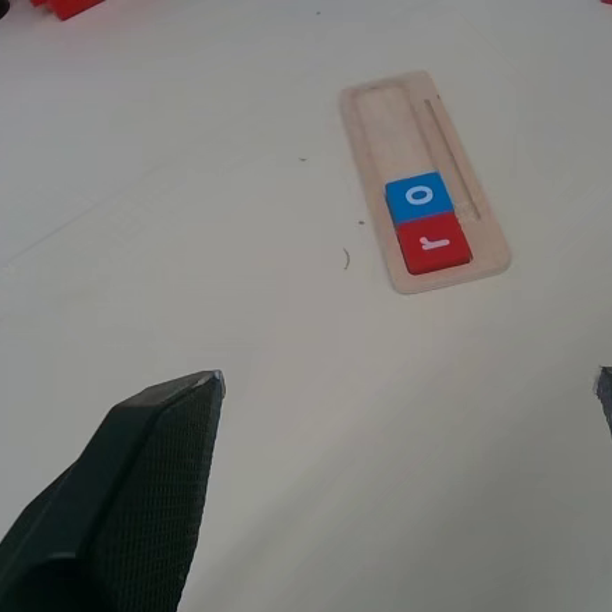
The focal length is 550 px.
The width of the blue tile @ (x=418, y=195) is 3.3 cm.
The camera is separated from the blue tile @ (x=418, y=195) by 29.5 cm.
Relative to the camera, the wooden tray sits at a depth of 33.0 cm.
